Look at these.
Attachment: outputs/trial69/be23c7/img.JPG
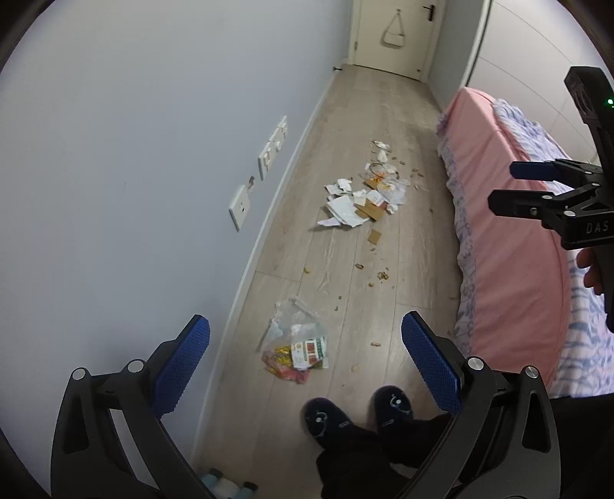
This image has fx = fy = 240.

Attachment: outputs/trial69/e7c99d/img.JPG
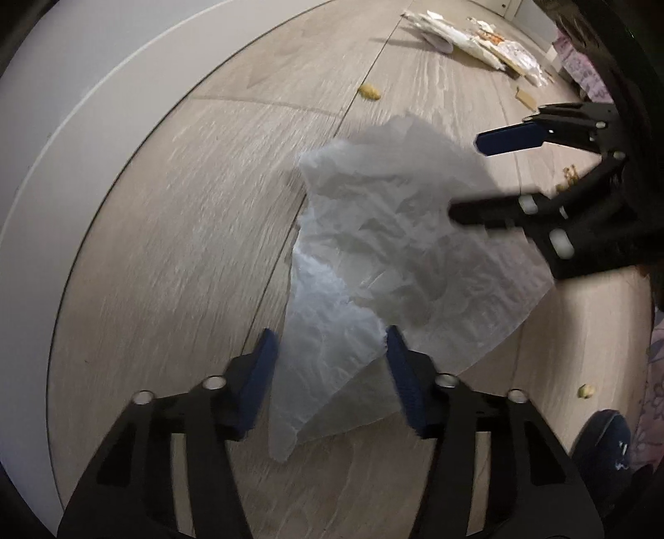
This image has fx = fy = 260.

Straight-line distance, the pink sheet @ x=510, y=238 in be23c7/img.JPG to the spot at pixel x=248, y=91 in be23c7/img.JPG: 794 mm.
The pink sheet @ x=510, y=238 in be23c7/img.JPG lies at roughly 506 mm from the camera.
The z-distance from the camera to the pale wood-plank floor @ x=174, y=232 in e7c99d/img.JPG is 147 mm.
